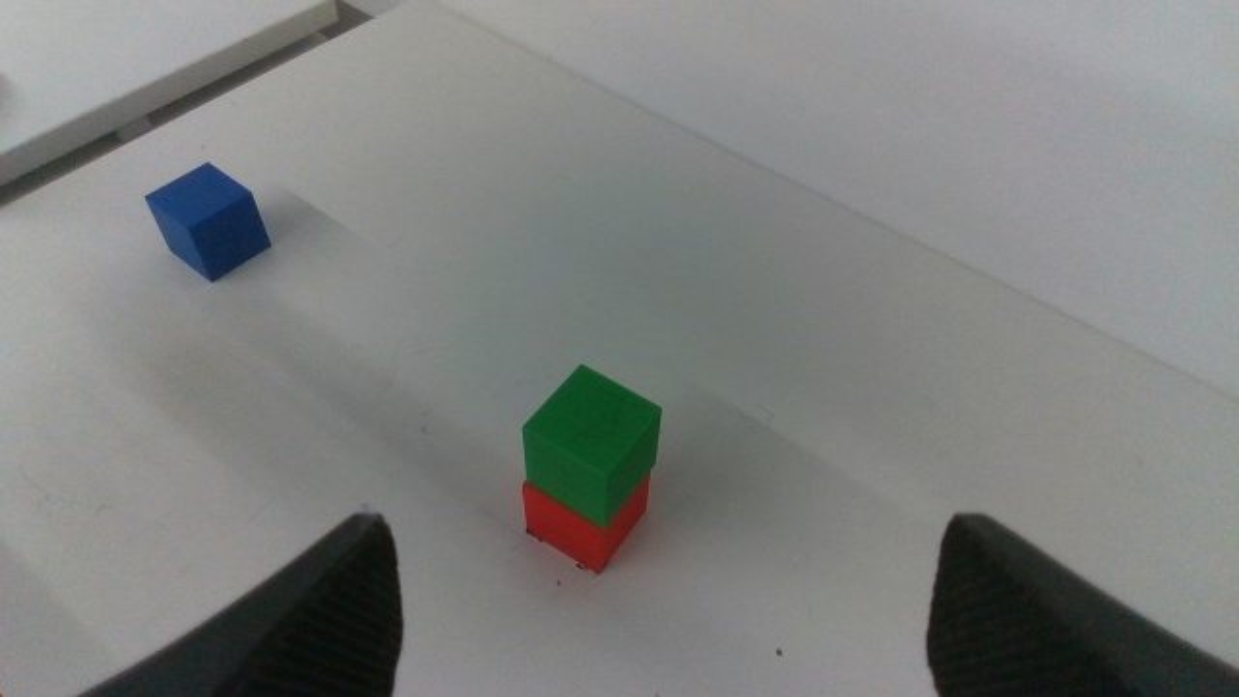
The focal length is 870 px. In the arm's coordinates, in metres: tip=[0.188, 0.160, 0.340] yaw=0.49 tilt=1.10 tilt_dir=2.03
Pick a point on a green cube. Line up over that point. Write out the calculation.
Green cube: pixel (591, 436)
Going straight down, the gripper lands: below the image
Error right in the image ≈ -0.009 m
Error up in the image ≈ 0.192 m
Image right, in the arm's axes = (cos(yaw), sin(yaw)) = (cos(0.49), sin(0.49)) = (0.882, 0.471)
Image up, in the arm's axes = (-sin(yaw), cos(yaw)) = (-0.471, 0.882)
Move = error right × image right + error up × image up = -0.009 × (0.882, 0.471) + 0.192 × (-0.471, 0.882) = (-0.098, 0.165) m
New position = tip + move = (0.188, 0.160) + (-0.098, 0.165) = (0.090, 0.325) m
Distance to move = √((-0.098)² + 0.165²) = 0.192 m
Lined up to begin with (within 0.02 m)? 0.192 ≥ 0.02, so no
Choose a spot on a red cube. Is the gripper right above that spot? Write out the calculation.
Red cube: pixel (581, 523)
Going straight down, the gripper lands: below the image
Error right in the image ≈ -0.012 m
Error up in the image ≈ 0.179 m
Image right, in the arm's axes = (cos(yaw), sin(yaw)) = (cos(0.49), sin(0.49)) = (0.882, 0.471)
Image up, in the arm's axes = (-sin(yaw), cos(yaw)) = (-0.471, 0.882)
Move = error right × image right + error up × image up = -0.012 × (0.882, 0.471) + 0.179 × (-0.471, 0.882) = (-0.095, 0.152) m
New position = tip + move = (0.188, 0.160) + (-0.095, 0.152) = (0.093, 0.312) m
Distance to move = √((-0.095)² + 0.152²) = 0.179 m
Lined up (within 0.02 m)? 0.179 ≥ 0.02, so no
